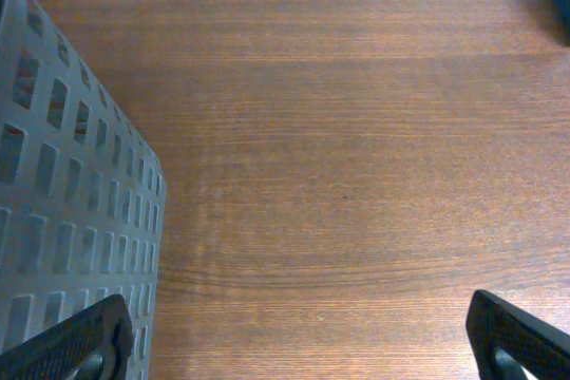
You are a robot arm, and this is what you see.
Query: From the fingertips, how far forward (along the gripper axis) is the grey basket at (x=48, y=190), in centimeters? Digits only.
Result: 8.2
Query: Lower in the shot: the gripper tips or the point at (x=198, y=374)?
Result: the point at (x=198, y=374)
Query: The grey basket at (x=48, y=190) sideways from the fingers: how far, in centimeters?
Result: left: 12.7
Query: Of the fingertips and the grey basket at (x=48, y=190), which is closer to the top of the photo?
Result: the grey basket at (x=48, y=190)
